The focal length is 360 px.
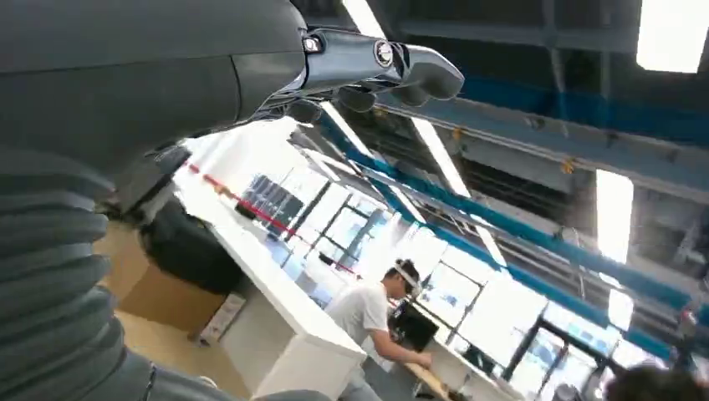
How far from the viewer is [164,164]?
3.749 feet

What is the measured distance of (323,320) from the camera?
729mm
